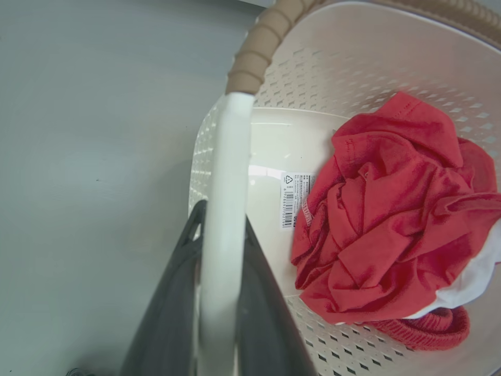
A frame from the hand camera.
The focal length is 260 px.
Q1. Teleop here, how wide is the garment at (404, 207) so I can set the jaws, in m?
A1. 0.127 metres

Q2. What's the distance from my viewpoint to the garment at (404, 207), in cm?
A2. 18.8 centimetres

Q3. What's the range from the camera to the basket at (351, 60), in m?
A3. 0.159 metres

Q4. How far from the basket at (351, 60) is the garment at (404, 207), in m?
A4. 0.113 metres

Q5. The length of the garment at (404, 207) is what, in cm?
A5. 18.9 centimetres

